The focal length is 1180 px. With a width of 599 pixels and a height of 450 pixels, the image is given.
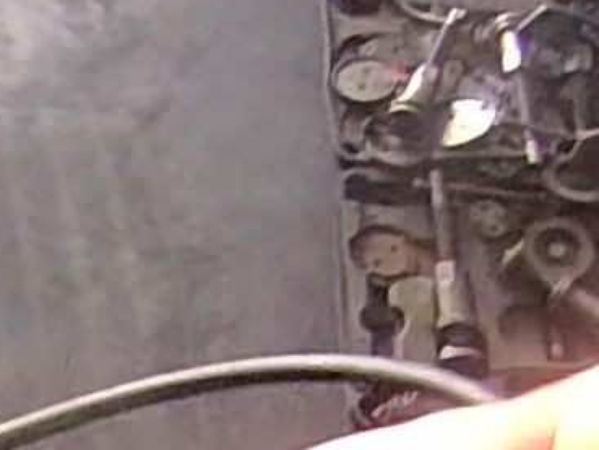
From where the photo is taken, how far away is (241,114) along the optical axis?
40.18 inches

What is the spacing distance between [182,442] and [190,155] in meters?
0.253

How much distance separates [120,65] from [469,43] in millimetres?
310

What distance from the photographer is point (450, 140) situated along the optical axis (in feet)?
3.167

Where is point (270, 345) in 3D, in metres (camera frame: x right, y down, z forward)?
(-0.022, 0.089, 0.875)

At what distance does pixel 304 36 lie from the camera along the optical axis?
105.3 cm

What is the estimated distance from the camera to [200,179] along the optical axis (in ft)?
3.169

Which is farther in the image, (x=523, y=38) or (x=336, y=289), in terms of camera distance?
(x=523, y=38)

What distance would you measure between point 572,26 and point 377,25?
0.169 metres

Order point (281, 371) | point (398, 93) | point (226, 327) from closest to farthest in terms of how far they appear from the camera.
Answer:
point (281, 371)
point (226, 327)
point (398, 93)

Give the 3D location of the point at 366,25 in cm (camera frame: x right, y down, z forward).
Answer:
(6.0, -17.9, 105.1)

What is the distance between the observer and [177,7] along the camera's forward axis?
1075mm

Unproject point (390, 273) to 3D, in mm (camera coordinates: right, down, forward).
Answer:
(70, 37, 909)

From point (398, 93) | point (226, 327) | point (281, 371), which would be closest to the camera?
point (281, 371)

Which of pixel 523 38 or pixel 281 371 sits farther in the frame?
pixel 523 38

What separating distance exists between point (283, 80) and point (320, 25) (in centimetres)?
6.3

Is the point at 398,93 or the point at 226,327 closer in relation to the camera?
the point at 226,327

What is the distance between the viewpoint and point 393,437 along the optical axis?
36.9 centimetres

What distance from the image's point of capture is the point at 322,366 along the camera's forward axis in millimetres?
607

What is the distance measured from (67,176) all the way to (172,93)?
0.132m

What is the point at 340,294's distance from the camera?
35.53 inches

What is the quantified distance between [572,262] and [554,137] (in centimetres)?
10.8

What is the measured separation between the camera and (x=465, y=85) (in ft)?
3.369
